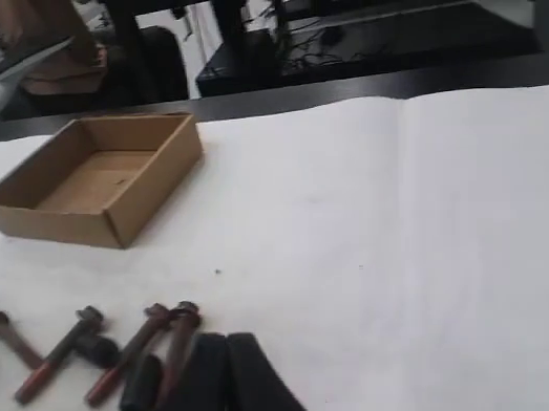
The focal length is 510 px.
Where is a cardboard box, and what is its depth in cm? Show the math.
Pixel: (92, 186)
Endpoints: (34, 238), (181, 114)
Size in pixels = sqrt((181 - 34)^2 + (238 - 114)^2) = 192 px
Physical size: about 18.0 cm
Distance from the camera = focal length * physical size / size in pixels = 510 * 18.0 / 192 = 47.8 cm
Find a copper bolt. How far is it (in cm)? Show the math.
Pixel: (109, 382)
Endpoints: (87, 402), (165, 307)
Size in pixels = sqrt((165 - 87)^2 + (402 - 307)^2) = 123 px
Physical size: about 7.0 cm
Distance from the camera = focal length * physical size / size in pixels = 510 * 7.0 / 123 = 29.0 cm
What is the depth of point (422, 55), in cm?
192.5
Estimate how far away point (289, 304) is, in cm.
31.2
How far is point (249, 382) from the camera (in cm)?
9.2
